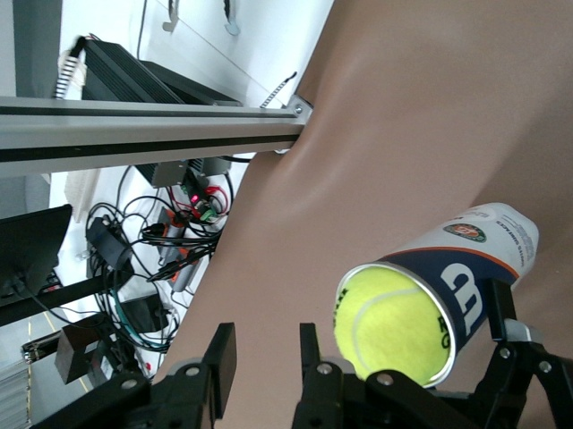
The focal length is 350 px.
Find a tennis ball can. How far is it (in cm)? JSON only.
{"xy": [410, 306], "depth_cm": 18.3}
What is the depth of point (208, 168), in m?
0.542
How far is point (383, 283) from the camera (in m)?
0.193
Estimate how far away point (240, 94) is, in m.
0.527
